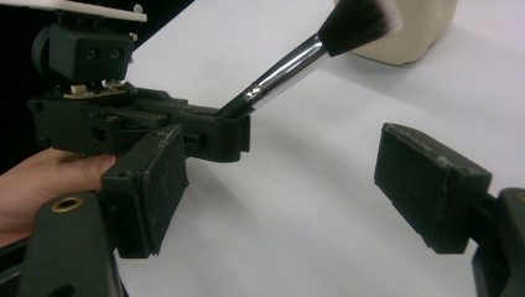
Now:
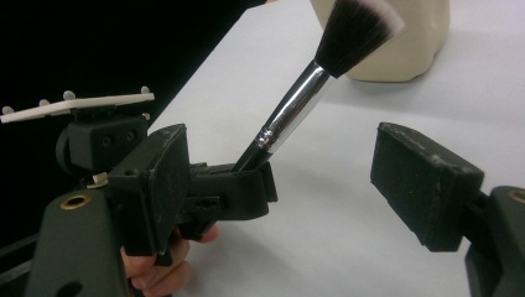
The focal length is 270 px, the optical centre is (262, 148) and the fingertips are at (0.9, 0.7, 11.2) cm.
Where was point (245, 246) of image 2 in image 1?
[208, 184]
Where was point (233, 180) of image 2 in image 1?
[215, 124]
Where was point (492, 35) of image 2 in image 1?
[485, 39]
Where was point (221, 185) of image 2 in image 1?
[202, 126]
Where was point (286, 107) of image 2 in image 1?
[280, 70]
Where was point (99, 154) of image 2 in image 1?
[81, 65]
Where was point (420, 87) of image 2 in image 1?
[408, 73]
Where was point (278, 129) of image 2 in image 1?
[267, 89]
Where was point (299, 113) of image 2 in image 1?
[290, 78]
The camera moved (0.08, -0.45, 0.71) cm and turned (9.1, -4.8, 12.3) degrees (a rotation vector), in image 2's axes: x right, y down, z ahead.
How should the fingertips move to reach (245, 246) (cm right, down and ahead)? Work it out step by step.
Match in image 1: (208, 184)
Lens distortion: small
With the camera's turn undone = (208, 184) rotated by (-9.1, 4.8, -12.3) degrees = (243, 237)
Shift in y = 237 - 246 = -9 px, too small to triangulate
Estimated depth ≈ 23.3 cm
Right of the camera ≈ -1.4 cm
Down from the camera ≈ 8.6 cm
Offset = (right, down, depth) - fingertips = (-1.4, 8.6, 23.3) - (0.9, 0.7, 11.2) = (-2.3, 7.9, 12.1) cm
Would closing now pinch that exact spot? no
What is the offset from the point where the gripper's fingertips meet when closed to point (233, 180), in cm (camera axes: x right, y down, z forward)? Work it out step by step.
Match in image 1: (215, 124)
Lens distortion: small
With the camera's turn undone = (215, 124) rotated by (-9.1, 4.8, -12.3) degrees = (238, 175)
Shift in x = 238 - 233 = 5 px, too small to triangulate
Estimated depth ≈ 12.9 cm
Right of the camera = (x - centre x) · depth / focal length = (233 - 262) · 12.9 / 270 = -1.4 cm
Down from the camera = (y - centre y) · depth / focal length = (180 - 148) · 12.9 / 270 = 1.5 cm
Offset = (right, down, depth) - fingertips = (-1.4, 1.5, 12.9) - (0.9, 0.7, 11.2) = (-2.3, 0.8, 1.7) cm
Would closing now pinch that exact spot? maybe
